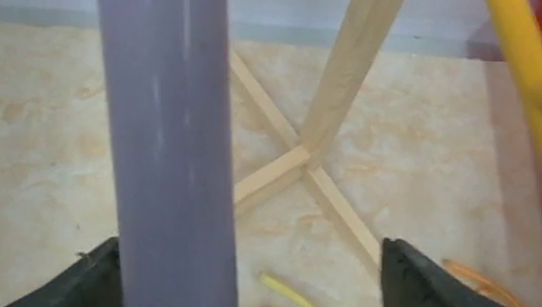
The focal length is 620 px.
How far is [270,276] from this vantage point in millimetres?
479

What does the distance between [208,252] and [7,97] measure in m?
0.49

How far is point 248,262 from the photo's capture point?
48.4cm

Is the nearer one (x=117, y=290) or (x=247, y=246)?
(x=117, y=290)

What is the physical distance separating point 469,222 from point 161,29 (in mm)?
496

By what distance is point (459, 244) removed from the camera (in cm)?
51.4

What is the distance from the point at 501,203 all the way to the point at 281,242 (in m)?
0.20

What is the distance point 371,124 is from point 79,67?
0.26 m

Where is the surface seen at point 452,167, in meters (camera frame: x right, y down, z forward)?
(0.159, 0.013, 0.544)

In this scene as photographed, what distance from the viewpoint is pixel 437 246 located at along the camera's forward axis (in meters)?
0.51

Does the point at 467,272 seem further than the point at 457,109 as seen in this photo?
No

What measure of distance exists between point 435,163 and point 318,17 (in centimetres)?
17.7

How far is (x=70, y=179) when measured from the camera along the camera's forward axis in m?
0.49

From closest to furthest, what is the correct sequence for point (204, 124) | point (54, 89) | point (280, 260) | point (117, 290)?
point (204, 124) → point (117, 290) → point (280, 260) → point (54, 89)

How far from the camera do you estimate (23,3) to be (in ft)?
1.84

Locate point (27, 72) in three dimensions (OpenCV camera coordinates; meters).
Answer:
(-0.211, -0.070, 0.531)

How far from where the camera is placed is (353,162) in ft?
1.75

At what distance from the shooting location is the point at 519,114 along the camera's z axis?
576mm

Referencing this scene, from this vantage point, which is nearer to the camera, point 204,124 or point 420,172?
point 204,124

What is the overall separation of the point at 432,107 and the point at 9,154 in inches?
14.58

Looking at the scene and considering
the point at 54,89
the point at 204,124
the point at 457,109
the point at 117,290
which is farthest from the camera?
the point at 457,109

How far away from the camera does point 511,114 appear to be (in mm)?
575

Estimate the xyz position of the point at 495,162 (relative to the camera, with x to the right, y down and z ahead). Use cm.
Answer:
(19.9, 0.8, 55.2)
